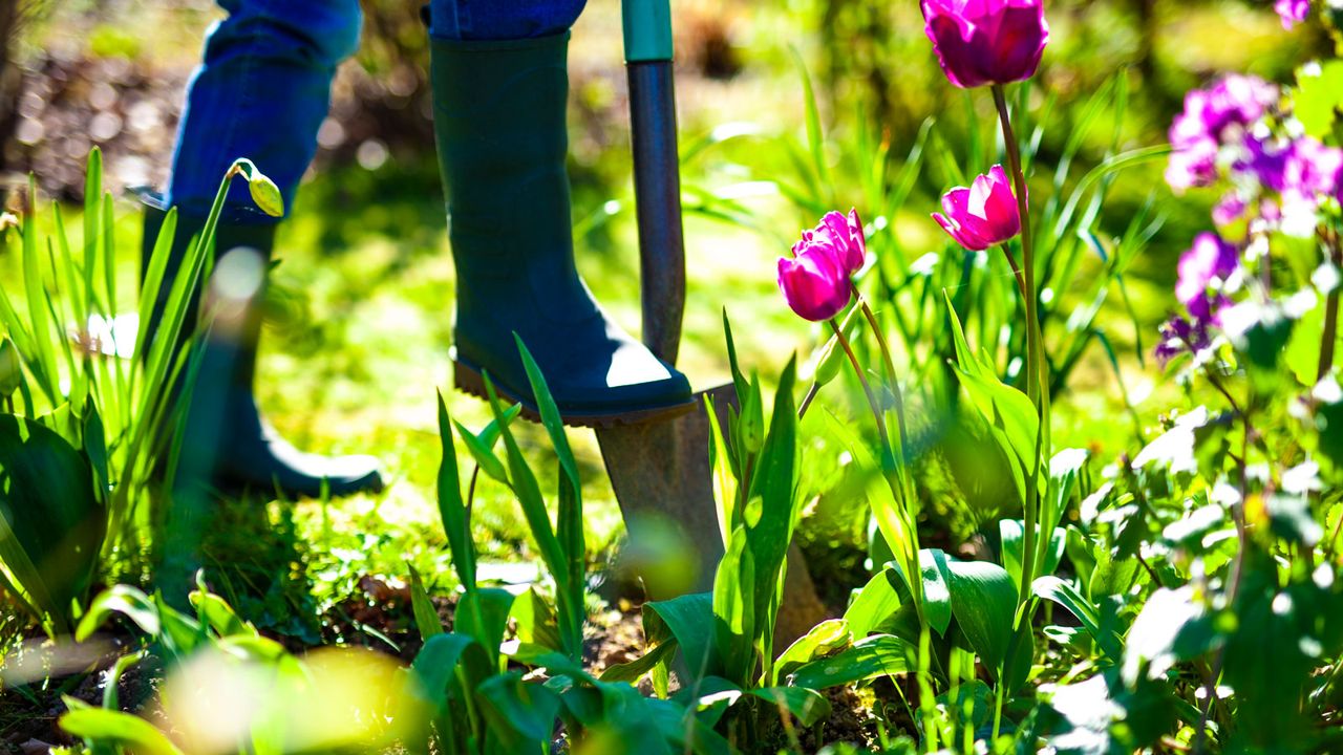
Guess the length of the tulip stem @ (1032,349). Use meters. A rough figure will do. Answer in a sentence. -> The true length of the tulip stem @ (1032,349), not its pixel size, is 0.4 meters.
Do you think the boot sole @ (571,419) or the purple flower cluster @ (1198,296) is bigger in real life? Answer in a sentence. -> Setting the boot sole @ (571,419) against the purple flower cluster @ (1198,296), the bigger one is the boot sole.
Say the depth of the shovel shaft @ (657,206). Use meters. A rough figure will do. Answer in a sentence. -> The photo places the shovel shaft @ (657,206) at a depth of 2.1 meters.
Straight-line distance, the boot sole @ (571,419) to the green leaf @ (997,406)? Use meters. A rough figure will do. Answer in a sentence. -> The distance from the boot sole @ (571,419) to the green leaf @ (997,406) is 0.5 meters.
